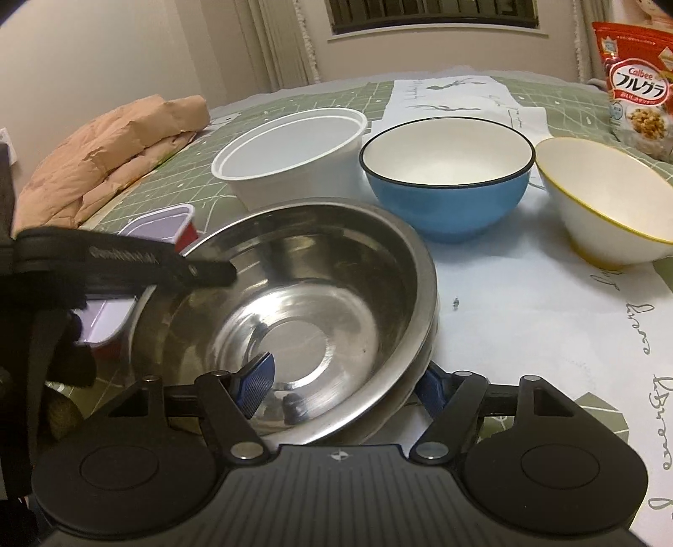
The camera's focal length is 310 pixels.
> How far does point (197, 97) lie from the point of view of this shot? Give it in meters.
0.746 m
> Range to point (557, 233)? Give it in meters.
0.209 m
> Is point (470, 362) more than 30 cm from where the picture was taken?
No
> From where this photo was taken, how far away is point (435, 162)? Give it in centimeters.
26.3 cm
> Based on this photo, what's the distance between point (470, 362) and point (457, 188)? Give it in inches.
4.1 in
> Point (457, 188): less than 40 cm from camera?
Yes
